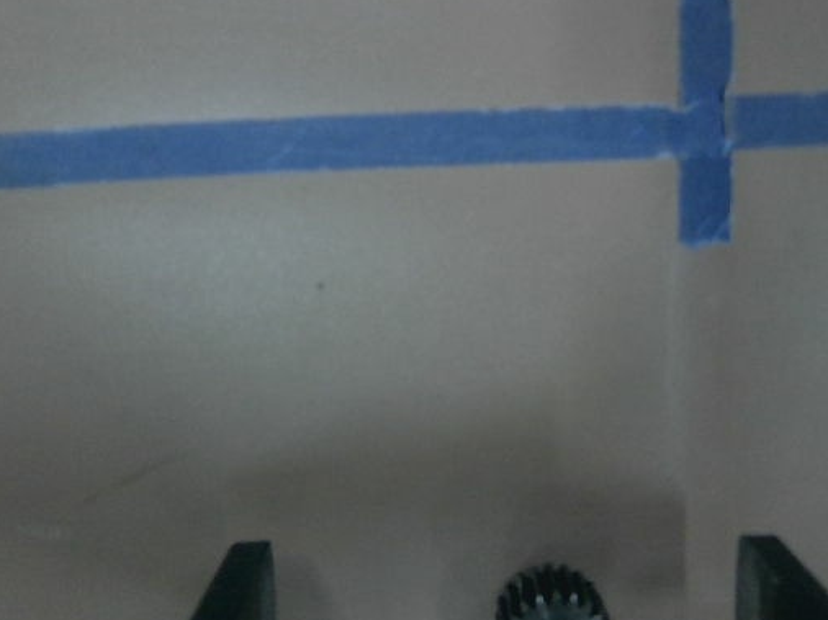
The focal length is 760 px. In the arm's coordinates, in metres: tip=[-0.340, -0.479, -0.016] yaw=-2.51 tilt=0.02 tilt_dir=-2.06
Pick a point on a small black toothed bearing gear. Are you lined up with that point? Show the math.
Small black toothed bearing gear: pixel (552, 617)
Where the gripper would land: (500, 553)
Gap right in the image ≈ 0.008 m
Gap up in the image ≈ -0.006 m
Image right, in the arm's axes = (cos(yaw), sin(yaw)) = (cos(-2.51), sin(-2.51)) = (-0.807, -0.590)
Image up, in the arm's axes = (-sin(yaw), cos(yaw)) = (0.590, -0.807)
Move = gap right · image right + gap up · image up = 0.008 · (-0.807, -0.590) + (-0.006) · (0.590, -0.807) = (-0.010, 0.000) m
New position = tip + move = (-0.340, -0.479) + (-0.010, 0.000) = (-0.350, -0.479) m
Length of the move = √((-0.010)² + 0.000²) = 0.010 m
Lined up (within 0.02 m)? 0.010 < 0.02, so yes
